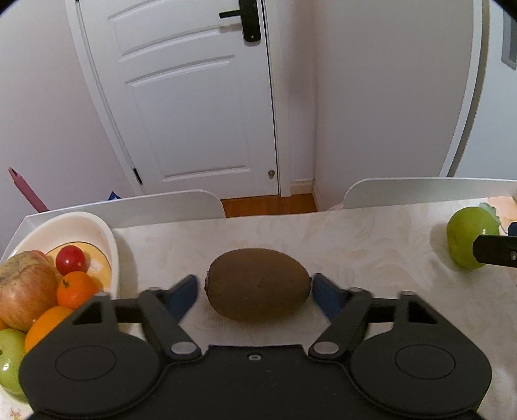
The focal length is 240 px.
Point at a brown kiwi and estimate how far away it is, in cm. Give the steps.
Location: (254, 285)
Endpoints: (205, 285), (310, 285)
Size in the image = 310 - 205 = 105 px
Real size: about 6.2 cm
Distance = focal length * real size / size in the image = 240 * 6.2 / 105 = 14.2 cm
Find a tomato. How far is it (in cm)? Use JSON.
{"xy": [70, 258], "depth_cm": 16.4}
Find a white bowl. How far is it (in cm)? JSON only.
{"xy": [76, 226], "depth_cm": 19.4}
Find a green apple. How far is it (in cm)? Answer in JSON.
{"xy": [458, 239], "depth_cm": 13.7}
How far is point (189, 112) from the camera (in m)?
0.95
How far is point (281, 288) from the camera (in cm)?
12.9
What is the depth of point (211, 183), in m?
1.25
